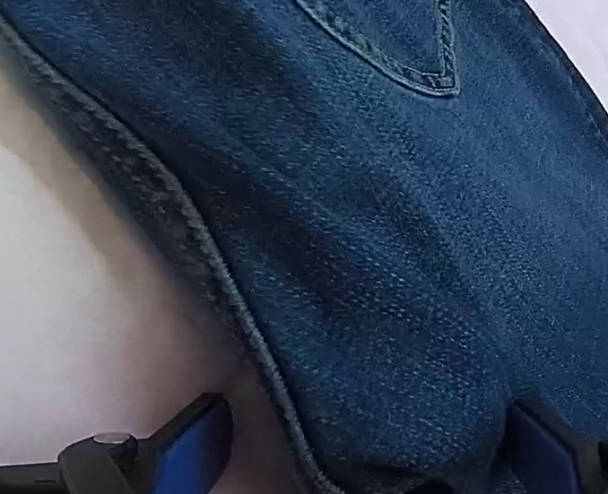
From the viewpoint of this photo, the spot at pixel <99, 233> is 14.1 centimetres away.
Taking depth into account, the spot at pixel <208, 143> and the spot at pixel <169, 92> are 1.4 centimetres apart.
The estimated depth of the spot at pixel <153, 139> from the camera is 13.0 centimetres.
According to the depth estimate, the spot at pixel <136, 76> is 12.9 centimetres from the camera.
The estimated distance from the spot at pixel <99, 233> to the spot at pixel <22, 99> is 3.5 centimetres.
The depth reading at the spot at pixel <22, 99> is 13.7 centimetres.
